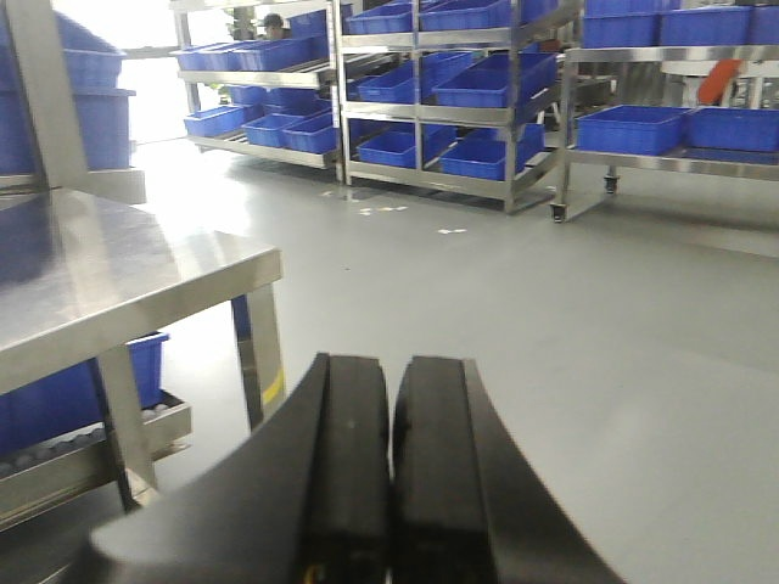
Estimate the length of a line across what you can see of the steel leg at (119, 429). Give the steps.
Actual span ≈ 6.8 cm
Edges: (106, 432), (142, 424)
Apparent span = √((142 - 106)² + (432 - 424)²) = 37 px
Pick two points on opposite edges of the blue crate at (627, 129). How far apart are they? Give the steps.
Actual span ≈ 48.1 cm
Edges: (579, 128), (683, 132)
Apparent span = √((683 - 579)² + (132 - 128)²) = 104 px
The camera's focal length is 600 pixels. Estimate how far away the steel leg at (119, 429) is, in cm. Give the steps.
Depth = focal length · actual span / apparent span = 600 · 6.8 / 37 = 110.3 cm
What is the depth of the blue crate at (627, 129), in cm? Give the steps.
Depth = focal length · actual span / apparent span = 600 · 48.1 / 104 = 277.5 cm
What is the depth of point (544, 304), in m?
2.18
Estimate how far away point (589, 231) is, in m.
2.88
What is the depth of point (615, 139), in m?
2.83
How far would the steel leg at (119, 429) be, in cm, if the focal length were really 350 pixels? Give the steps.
Depth = focal length · actual span / apparent span = 350 · 6.8 / 37 = 64.3 cm
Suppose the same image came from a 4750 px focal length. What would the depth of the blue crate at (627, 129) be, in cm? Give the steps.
Depth = focal length · actual span / apparent span = 4750 · 48.1 / 104 = 2196.9 cm
